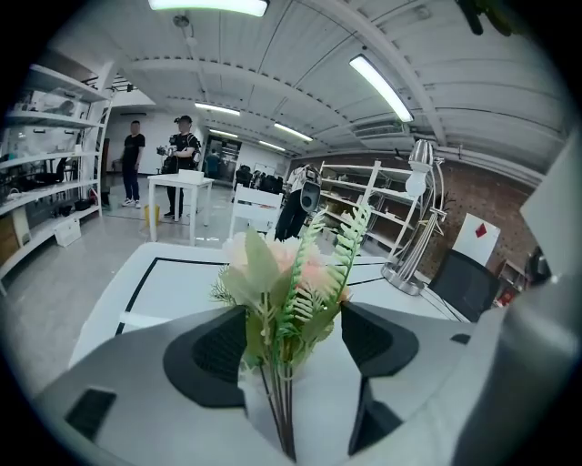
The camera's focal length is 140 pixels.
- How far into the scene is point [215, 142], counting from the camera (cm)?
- About 453.7 cm
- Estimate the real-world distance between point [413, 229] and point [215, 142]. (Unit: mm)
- About 7011 mm
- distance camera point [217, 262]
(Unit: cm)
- About 21.3 cm
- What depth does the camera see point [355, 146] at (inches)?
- About 138.4 in
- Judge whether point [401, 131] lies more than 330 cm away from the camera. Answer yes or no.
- No
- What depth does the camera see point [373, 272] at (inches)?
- About 14.8 in
